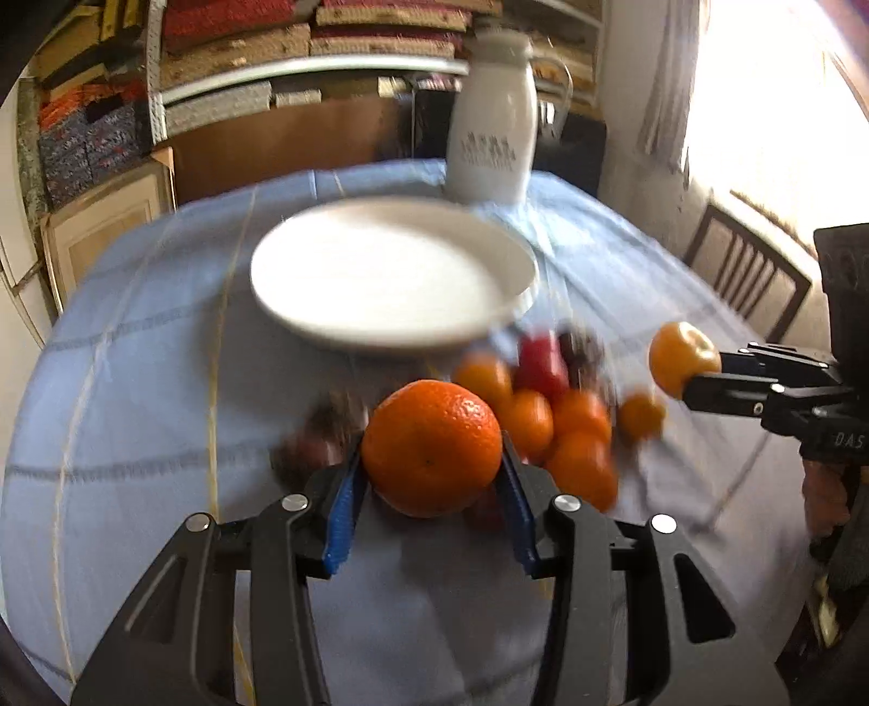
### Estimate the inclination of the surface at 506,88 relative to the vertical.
11°

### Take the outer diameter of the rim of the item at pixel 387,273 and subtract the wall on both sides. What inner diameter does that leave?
23.8 cm

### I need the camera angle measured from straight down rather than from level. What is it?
45°

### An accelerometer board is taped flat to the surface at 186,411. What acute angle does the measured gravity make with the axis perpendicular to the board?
0°

